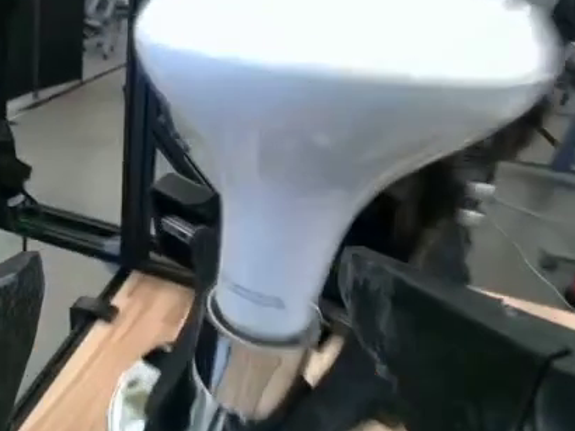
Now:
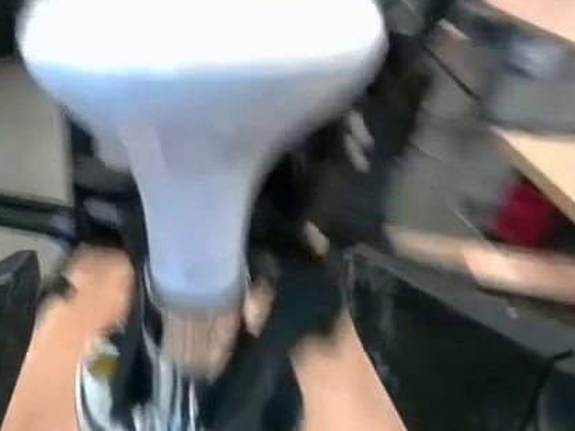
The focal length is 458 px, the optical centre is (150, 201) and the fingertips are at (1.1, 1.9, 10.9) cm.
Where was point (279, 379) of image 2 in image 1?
out of view
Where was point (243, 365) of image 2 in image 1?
[294, 418]
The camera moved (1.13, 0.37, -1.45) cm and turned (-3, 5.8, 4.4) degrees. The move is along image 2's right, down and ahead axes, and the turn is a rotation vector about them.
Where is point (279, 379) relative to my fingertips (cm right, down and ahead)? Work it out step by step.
Same point in image 1: out of view, so can't triangulate
Depth ≈ 16.7 cm
Right of the camera = (x − centre x) × depth / focal length = (279 − 150) × 16.7 / 458 = 4.7 cm
Down from the camera = (y − centre y) × depth / focal length = (379 − 201) × 16.7 / 458 = 6.5 cm
From the fingertips = (right, down, depth) − fingertips = (4.7, 6.5, 16.7) − (1.1, 1.9, 10.9) = (3.6, 4.6, 5.8) cm
Would closing now pinch that exact spot? no
